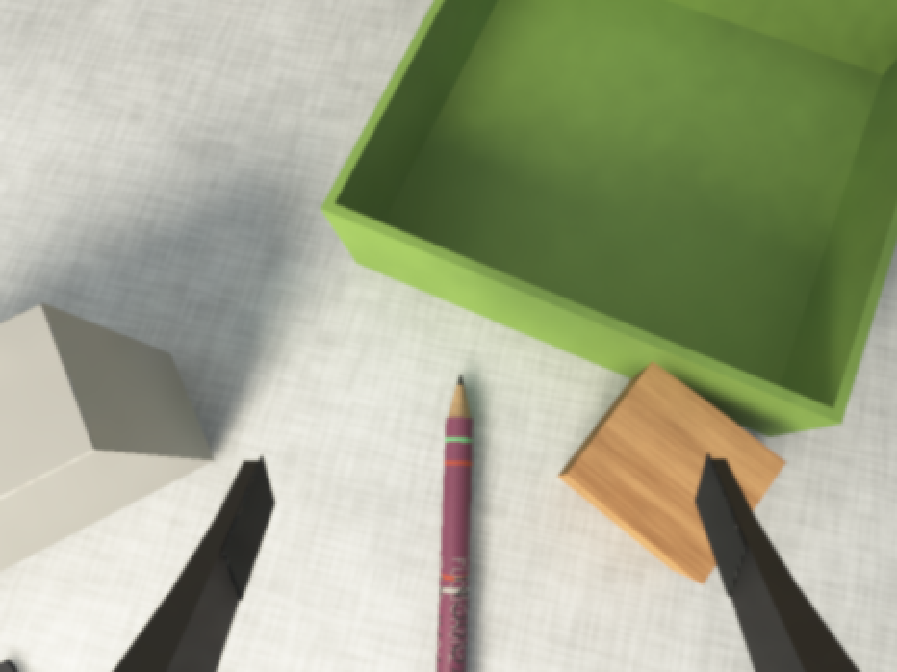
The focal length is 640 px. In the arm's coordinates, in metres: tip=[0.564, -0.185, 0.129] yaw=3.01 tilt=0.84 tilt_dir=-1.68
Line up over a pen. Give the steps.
Pen: at (455, 545)
Where the gripper would land, going straight down: (492, 481)
Gap right in the picture ≈ -0.012 m
Gap up in the picture ≈ -0.021 m
Picture right, in the arm's axes = (cos(yaw), sin(yaw)) = (cos(3.01), sin(3.01)) = (-0.991, 0.131)
Picture up, in the arm's axes = (-sin(yaw), cos(yaw)) = (-0.131, -0.991)
Move = gap right × picture right + gap up × picture up = -0.012 × (-0.991, 0.131) + (-0.021) × (-0.131, -0.991) = (0.015, 0.019) m
Goal = tip + move = (0.564, -0.185) + (0.015, 0.019) = (0.579, -0.166) m
Distance to move = √(0.015² + 0.019²) = 0.024 m
Already lined up (within 0.02 m)? 0.024 ≥ 0.02, so no
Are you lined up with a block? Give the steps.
Block: at (665, 466)
Where the gripper would land, going straight down: (492, 481)
Gap right in the picture ≈ 0.053 m
Gap up in the picture ≈ 0.004 m
Picture right, in the arm's axes = (cos(yaw), sin(yaw)) = (cos(3.01), sin(3.01)) = (-0.991, 0.131)
Picture up, in the arm's axes = (-sin(yaw), cos(yaw)) = (-0.131, -0.991)
Move = gap right × picture right + gap up × picture up = 0.053 × (-0.991, 0.131) + 0.004 × (-0.131, -0.991) = (-0.053, 0.003) m
Goal = tip + move = (0.564, -0.185) + (-0.053, 0.003) = (0.511, -0.182) m
Distance to move = √((-0.053)² + 0.003²) = 0.053 m
Lined up (within 0.02 m)? 0.053 ≥ 0.02, so no
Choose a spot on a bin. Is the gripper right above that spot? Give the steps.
Bin: at (663, 158)
Where the gripper would land, going straight down: (492, 481)
Gap right in the picture ≈ 0.069 m
Gap up in the picture ≈ 0.125 m
Picture right, in the arm's axes = (cos(yaw), sin(yaw)) = (cos(3.01), sin(3.01)) = (-0.991, 0.131)
Picture up, in the arm's axes = (-sin(yaw), cos(yaw)) = (-0.131, -0.991)
Move = gap right × picture right + gap up × picture up = 0.069 × (-0.991, 0.131) + 0.125 × (-0.131, -0.991) = (-0.085, -0.115) m
Goal = tip + move = (0.564, -0.185) + (-0.085, -0.115) = (0.479, -0.300) m
Distance to move = √((-0.085)² + (-0.115)²) = 0.143 m
Lined up (within 0.02 m)? 0.143 ≥ 0.02, so no
